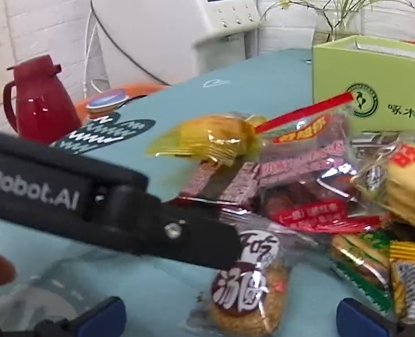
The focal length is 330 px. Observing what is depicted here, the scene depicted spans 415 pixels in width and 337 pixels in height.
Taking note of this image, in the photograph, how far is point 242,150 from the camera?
0.237 m

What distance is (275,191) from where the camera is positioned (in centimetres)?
18.9

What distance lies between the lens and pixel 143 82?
92.1 centimetres

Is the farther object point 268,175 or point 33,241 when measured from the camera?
point 33,241

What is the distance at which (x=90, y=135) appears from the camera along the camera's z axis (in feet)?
1.365

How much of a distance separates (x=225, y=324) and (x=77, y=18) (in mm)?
1104

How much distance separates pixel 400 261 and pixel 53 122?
57.4cm

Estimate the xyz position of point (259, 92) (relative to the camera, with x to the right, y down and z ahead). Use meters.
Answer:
(0.075, -0.114, 0.473)

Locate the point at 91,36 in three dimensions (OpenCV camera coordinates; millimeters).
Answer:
(-392, -457, 999)

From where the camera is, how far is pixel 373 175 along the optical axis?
15.4 cm

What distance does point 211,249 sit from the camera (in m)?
0.108

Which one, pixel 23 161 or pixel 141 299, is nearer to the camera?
pixel 23 161

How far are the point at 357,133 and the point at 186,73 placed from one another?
57.9 centimetres

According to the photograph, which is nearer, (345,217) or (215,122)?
(345,217)

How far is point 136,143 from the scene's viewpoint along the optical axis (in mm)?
360

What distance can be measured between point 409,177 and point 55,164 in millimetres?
144

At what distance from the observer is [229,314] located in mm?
130
